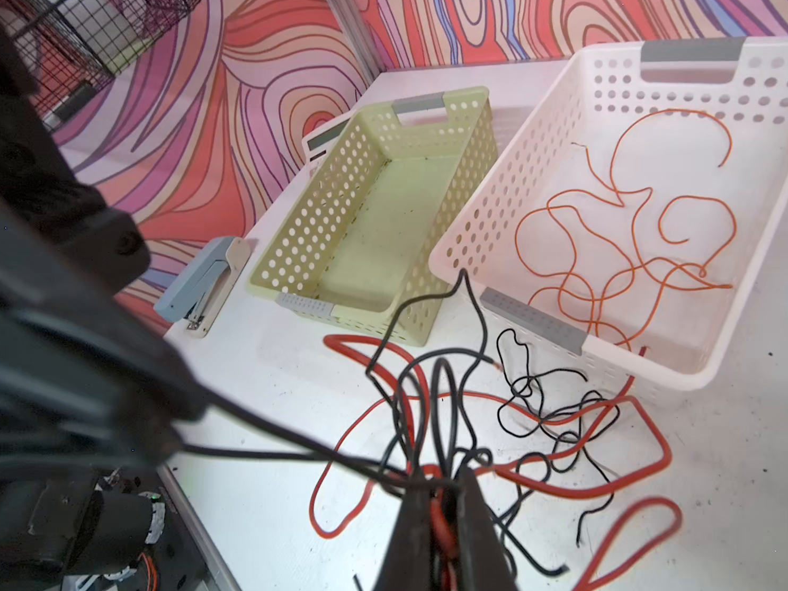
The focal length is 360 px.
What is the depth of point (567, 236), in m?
0.362
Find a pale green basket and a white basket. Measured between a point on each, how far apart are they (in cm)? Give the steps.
Pale green basket: at (343, 262), depth: about 47.7 cm
White basket: at (777, 75), depth: about 29.7 cm
Difference across the image: about 43.3 cm
Depth difference = 47.7 - 29.7 = 18.0 cm
Distance = sqrt(difference across the image^2 + depth difference^2) = sqrt(43.3^2 + 18.0^2) = 46.9 cm
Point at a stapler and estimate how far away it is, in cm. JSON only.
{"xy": [195, 297], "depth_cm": 50.7}
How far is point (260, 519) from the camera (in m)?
0.335
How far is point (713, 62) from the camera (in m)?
0.319
